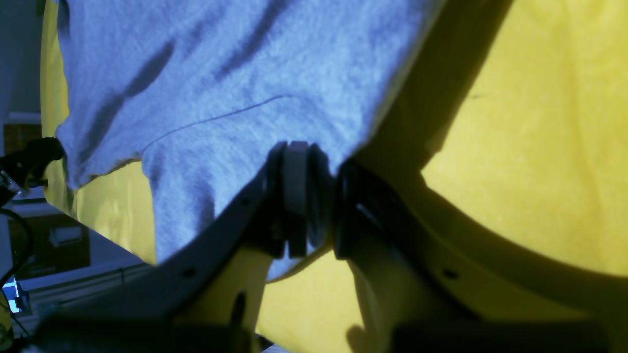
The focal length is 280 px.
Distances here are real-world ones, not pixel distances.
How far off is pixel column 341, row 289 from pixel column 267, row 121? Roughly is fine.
about 86 mm
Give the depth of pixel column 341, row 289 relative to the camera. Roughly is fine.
about 124 mm
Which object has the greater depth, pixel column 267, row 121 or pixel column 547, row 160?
pixel column 267, row 121
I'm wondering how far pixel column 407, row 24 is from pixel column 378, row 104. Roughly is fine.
about 25 mm
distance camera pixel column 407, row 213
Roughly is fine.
about 76 mm
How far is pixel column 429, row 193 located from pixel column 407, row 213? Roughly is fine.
about 25 mm
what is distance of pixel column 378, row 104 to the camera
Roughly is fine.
about 94 mm
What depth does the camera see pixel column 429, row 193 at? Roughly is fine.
about 97 mm
